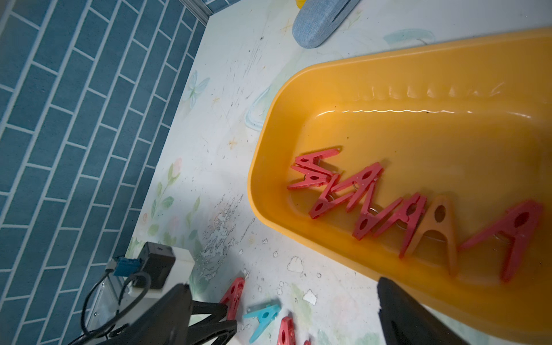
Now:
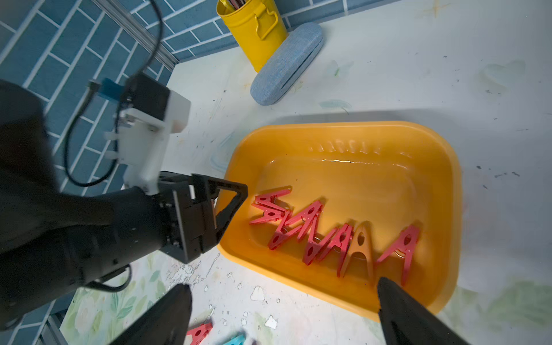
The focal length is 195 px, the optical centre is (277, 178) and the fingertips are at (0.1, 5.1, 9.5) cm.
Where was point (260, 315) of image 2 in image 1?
[297, 288]
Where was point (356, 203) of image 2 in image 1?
[436, 168]
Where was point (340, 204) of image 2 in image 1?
[411, 169]
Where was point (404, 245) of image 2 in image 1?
[513, 227]
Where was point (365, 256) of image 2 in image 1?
[446, 236]
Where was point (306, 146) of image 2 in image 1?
[361, 93]
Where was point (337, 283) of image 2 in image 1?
[400, 266]
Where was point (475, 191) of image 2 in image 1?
out of view
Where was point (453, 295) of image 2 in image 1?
out of view
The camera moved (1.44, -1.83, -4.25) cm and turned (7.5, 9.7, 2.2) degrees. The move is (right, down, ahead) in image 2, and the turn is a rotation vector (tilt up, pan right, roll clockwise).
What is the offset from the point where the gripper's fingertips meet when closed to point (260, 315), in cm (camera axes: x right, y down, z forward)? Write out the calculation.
In image 1: (297, 288)
Lens distortion: small
With the camera's turn undone = (297, 288) rotated by (-7.5, -9.7, -2.2) degrees = (269, 324)
Parallax in x = 269 - 260 = 9 px, too small to triangulate
Depth by eye: about 25.4 cm
Right of the camera: about -2.4 cm
Down from the camera: about 16.8 cm
Offset = (right, down, depth) - fingertips = (-2.4, 16.8, 25.4) - (0.1, 5.1, 9.5) = (-2.5, 11.7, 15.9) cm
Between the fingers? no
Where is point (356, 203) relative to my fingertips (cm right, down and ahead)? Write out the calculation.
In image 1: (436, 168)
Lens distortion: small
With the camera's turn undone = (436, 168) rotated by (-7.5, -9.7, -2.2) degrees = (387, 188)
Parallax in x = 387 - 356 = 31 px
Pixels from centre = 387 - 277 = 110 px
Depth = (focal length * move right - pixels from centre * move ahead) / parallax = (195 * 1.44 - 110 * (-4.25)) / 31 = (280.8 - (-467.5)) / 31 = 748.3 / 31 = 24.1 cm
Right of the camera = (x - centre x) * depth / focal length = (356 - 277) * 24.1 / 195 = 9.8 cm
Down from the camera = (y - centre y) * depth / focal length = (203 - 178) * 24.1 / 195 = 3.1 cm
Offset = (right, down, depth) - fingertips = (9.8, 3.1, 24.1) - (0.1, 5.1, 9.5) = (9.7, -2.0, 14.6) cm
Between the fingers? no
